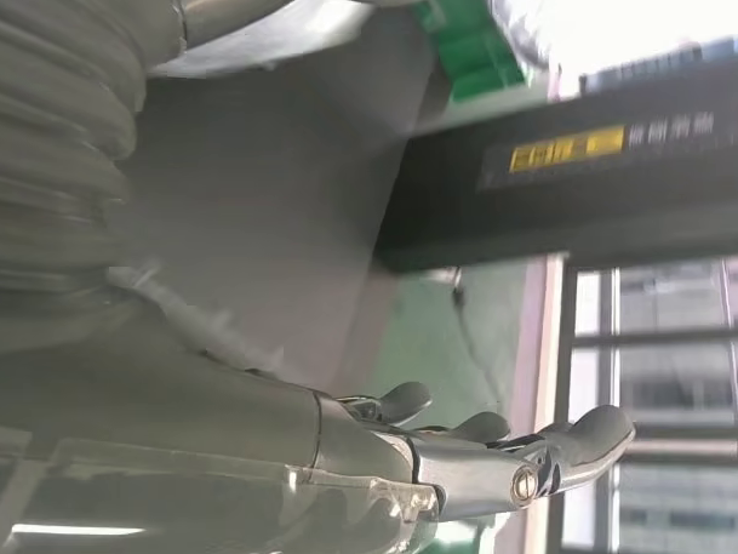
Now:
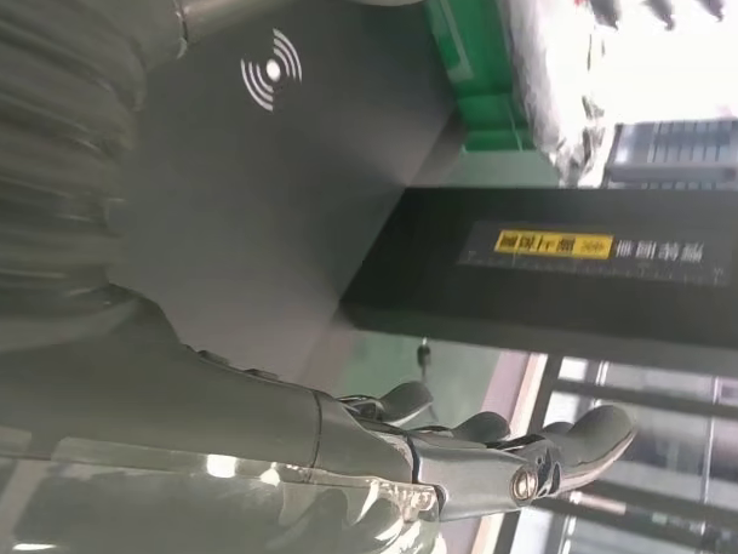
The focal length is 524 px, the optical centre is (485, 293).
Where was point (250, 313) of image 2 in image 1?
[294, 264]
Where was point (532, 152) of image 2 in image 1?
[517, 86]
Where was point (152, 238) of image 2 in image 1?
[195, 195]
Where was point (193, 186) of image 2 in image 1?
[220, 143]
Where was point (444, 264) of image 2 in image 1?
[463, 194]
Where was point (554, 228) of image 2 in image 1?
[564, 134]
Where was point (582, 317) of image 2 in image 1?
[609, 205]
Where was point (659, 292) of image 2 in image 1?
[678, 166]
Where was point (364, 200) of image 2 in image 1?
[373, 151]
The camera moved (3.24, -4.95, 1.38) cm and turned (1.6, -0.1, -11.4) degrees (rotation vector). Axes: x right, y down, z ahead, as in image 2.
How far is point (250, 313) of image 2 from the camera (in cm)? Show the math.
In image 1: (294, 264)
Lens distortion: small
With the camera's turn undone = (294, 264) rotated by (-1.6, 0.1, 11.4) degrees = (303, 242)
Shift in y = 242 - 313 = -71 px
Pixels from centre = 242 - 293 = -51 px
Depth = (focal length × move down - pixels from centre × move ahead) / shift = (524 × (-4.95) - (-51) × 1.38) / (-71) = (-2593.8 - (-70.38)) / (-71) = -2523.42 / (-71) = 35.5 cm
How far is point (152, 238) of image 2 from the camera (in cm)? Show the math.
In image 1: (195, 195)
Lens distortion: small
With the camera's turn undone = (195, 195) rotated by (-1.6, 0.1, 11.4) degrees = (221, 155)
Shift in y = 155 - 238 = -83 px
Pixels from centre = 155 - 293 = -138 px
Depth = (focal length × move down - pixels from centre × move ahead) / shift = (524 × (-4.95) - (-138) × 1.38) / (-83) = (-2593.8 - (-190.44)) / (-83) = -2403.36 / (-83) = 29.0 cm
